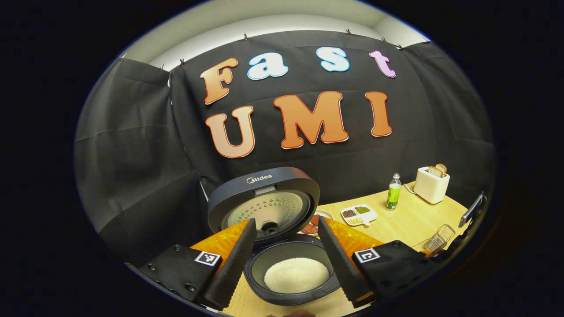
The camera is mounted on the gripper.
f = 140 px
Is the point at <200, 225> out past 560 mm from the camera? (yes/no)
yes
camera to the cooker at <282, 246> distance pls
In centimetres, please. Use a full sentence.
The camera sees the cooker at <282, 246> at a depth of 31.7 cm.
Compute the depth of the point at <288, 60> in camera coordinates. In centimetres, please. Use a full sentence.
The camera sees the point at <288, 60> at a depth of 65.1 cm.
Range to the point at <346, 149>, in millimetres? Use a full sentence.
Measured from the camera, the point at <346, 149> is 722 mm away.
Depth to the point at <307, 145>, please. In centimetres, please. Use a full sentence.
The range from the camera to the point at <307, 145> is 74.5 cm.
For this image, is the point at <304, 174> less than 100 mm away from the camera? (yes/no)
no
